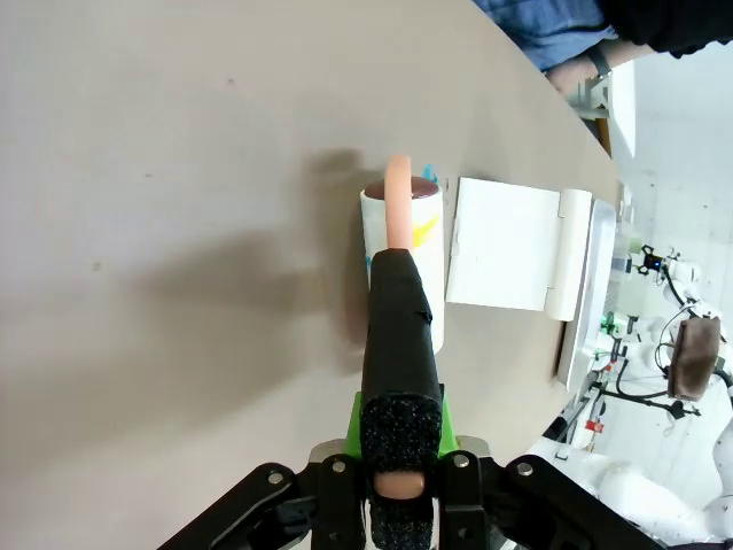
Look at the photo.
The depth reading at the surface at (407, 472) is 9.6 centimeters.
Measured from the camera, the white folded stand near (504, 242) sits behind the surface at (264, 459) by 10.4 centimeters.
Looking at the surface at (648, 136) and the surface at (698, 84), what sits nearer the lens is the surface at (698, 84).
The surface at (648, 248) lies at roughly 179.2 centimeters from the camera.
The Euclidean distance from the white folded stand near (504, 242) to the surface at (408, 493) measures 26.1 centimeters.
